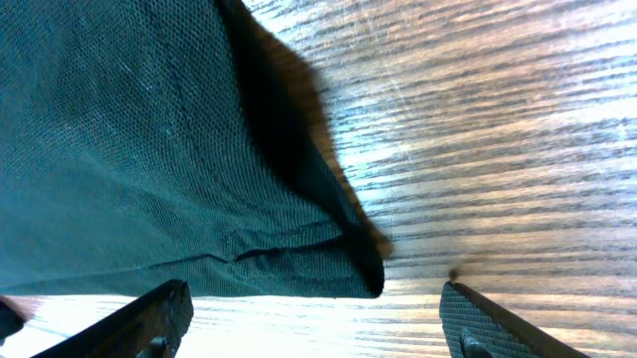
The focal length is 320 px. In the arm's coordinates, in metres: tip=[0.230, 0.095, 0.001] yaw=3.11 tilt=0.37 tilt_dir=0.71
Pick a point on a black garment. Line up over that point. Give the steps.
Black garment: at (169, 183)
Going straight down, the gripper lands at: (319, 281)
Offset right in the image ~ -0.038 m
Offset up in the image ~ 0.034 m
Image right, in the arm's axes = (cos(yaw), sin(yaw)) = (cos(3.11), sin(3.11)) = (-1.000, 0.032)
Image up, in the arm's axes = (-sin(yaw), cos(yaw)) = (-0.032, -1.000)
Move = offset right * image right + offset up * image up = -0.038 * (-1.000, 0.032) + 0.034 * (-0.032, -1.000) = (0.037, -0.035) m
Goal = tip + move = (0.230, 0.095) + (0.037, -0.035) = (0.267, 0.060) m
Distance to move = sqrt(0.037**2 + (-0.035)**2) = 0.051 m
Lined up before moving (within 0.02 m)? 0.051 >= 0.02, so no
